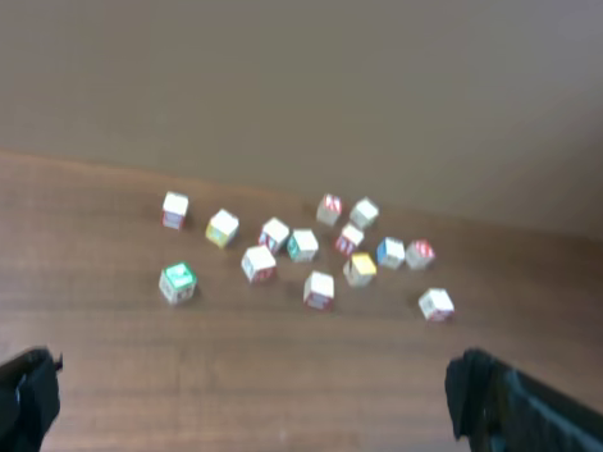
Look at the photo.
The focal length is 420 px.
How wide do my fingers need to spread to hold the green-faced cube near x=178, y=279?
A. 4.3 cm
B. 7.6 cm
A.
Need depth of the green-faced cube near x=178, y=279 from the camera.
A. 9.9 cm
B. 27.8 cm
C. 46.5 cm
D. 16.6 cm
C.
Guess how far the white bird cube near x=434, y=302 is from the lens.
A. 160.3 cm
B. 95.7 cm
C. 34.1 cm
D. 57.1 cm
D.
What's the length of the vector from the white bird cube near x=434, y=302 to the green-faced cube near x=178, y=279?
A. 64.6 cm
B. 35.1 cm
B.
